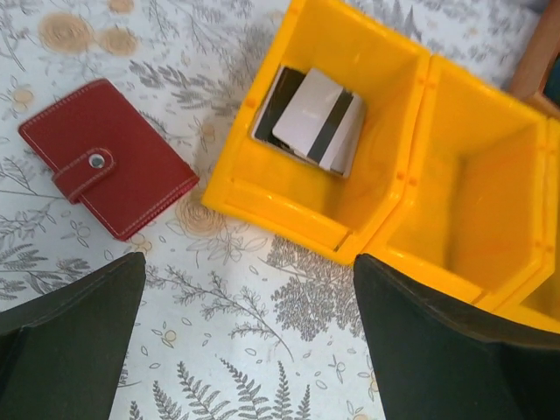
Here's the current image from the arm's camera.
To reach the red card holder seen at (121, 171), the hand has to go left.
